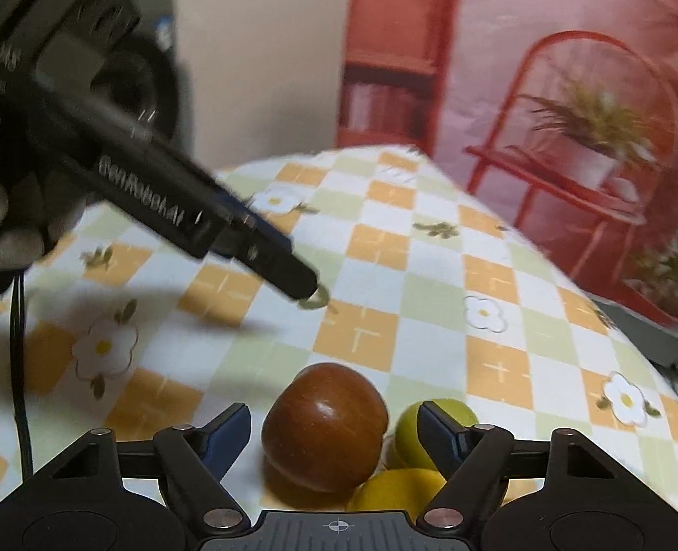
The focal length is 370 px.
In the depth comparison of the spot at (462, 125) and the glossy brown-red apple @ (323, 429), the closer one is the glossy brown-red apple @ (323, 429).
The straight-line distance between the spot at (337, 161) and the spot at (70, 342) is 38.0 centimeters.
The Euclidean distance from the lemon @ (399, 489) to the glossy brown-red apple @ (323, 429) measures 4.2 centimeters.
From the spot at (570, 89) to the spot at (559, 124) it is 8.0 centimeters.
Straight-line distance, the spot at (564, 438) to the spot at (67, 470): 11.9 centimeters.
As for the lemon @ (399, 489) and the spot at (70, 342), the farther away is the spot at (70, 342).
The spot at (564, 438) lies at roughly 7.5 centimeters from the camera.
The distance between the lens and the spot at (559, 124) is 61.0 centimeters.
